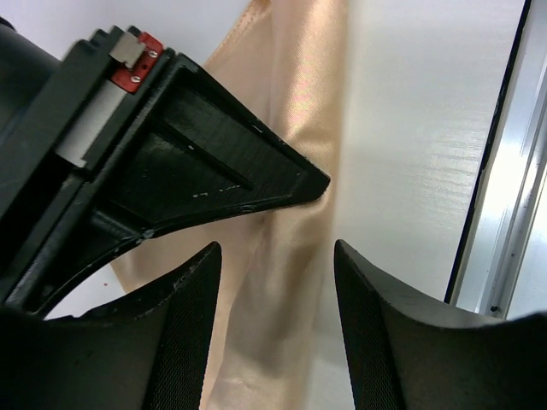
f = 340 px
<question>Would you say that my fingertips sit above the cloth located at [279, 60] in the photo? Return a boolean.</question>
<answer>false</answer>
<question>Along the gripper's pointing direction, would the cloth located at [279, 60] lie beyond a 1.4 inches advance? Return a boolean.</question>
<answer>true</answer>
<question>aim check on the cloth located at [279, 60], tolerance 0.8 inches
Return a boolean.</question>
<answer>false</answer>
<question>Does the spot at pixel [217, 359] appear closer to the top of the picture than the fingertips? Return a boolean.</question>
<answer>false</answer>
